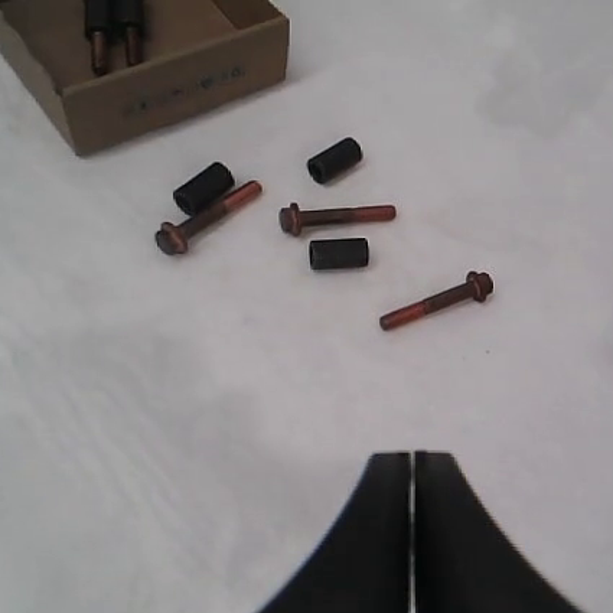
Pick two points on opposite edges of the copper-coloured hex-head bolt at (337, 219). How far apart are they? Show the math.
Physical span: about 6.8 cm
Edge pixels: (280, 218), (387, 221)
Apparent span = sqrt((387 - 280)^2 + (221 - 218)^2) = 107 px
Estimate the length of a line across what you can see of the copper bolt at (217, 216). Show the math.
Physical span: about 6.9 cm
Edge pixels: (157, 246), (256, 198)
Apparent span = sqrt((256 - 157)^2 + (246 - 198)^2) = 110 px
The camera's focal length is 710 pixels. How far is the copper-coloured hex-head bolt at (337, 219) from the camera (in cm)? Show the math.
Depth = focal length * physical span / apparent span = 710 * 6.8 / 107 = 45.1 cm
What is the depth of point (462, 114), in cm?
51.2
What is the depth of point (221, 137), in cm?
46.2
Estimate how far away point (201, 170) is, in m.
0.446
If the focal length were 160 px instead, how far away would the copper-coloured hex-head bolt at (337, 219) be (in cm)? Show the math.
Depth = focal length * physical span / apparent span = 160 * 6.8 / 107 = 10.2 cm
